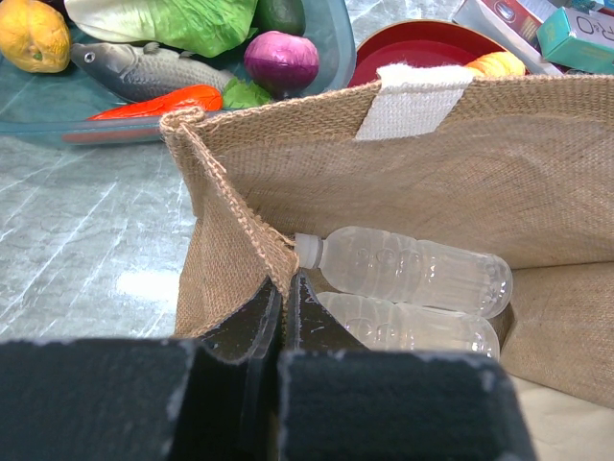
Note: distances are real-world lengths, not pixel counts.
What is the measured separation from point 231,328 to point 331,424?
0.061 meters

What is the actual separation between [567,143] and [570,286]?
6.95 inches

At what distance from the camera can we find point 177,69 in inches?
14.02

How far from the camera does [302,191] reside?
8.52 inches

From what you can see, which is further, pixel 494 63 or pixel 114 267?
pixel 494 63

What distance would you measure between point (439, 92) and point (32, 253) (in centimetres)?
35.2

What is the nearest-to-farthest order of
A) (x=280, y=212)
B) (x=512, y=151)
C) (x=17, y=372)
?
(x=17, y=372), (x=512, y=151), (x=280, y=212)

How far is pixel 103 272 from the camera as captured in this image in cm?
33.3

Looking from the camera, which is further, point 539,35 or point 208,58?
point 539,35

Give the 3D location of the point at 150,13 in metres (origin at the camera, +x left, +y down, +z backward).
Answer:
(0.142, -0.199, -0.338)

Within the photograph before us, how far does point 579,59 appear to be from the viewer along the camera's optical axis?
47.3cm

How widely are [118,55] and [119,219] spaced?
151mm

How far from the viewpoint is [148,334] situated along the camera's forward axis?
0.326 metres

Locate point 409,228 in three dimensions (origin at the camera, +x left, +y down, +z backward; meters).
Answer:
(-0.089, -0.004, -0.324)

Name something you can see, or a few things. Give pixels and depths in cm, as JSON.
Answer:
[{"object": "brown bag", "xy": [537, 181], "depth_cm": 22.4}, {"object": "teal box", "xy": [576, 35], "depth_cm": 44.3}]

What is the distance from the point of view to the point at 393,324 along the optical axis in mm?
331

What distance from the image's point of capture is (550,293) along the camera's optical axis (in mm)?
325

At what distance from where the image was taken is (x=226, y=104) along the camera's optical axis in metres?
0.358
